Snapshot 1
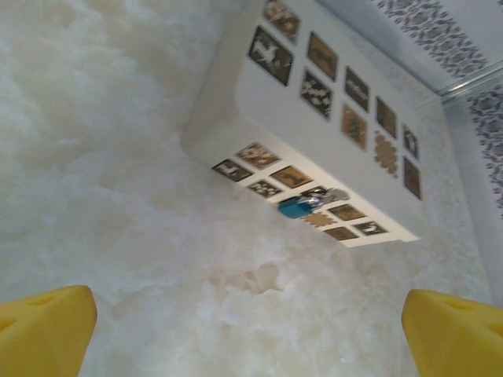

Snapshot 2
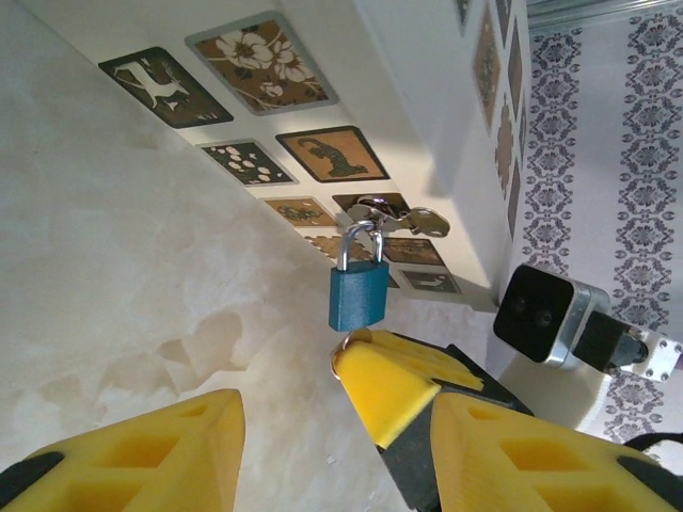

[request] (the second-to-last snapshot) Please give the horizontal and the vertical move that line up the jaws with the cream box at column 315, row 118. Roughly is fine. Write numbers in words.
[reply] Right by five centimetres and up by two centimetres
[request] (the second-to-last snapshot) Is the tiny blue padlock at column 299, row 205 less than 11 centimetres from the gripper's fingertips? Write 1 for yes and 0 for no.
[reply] 0
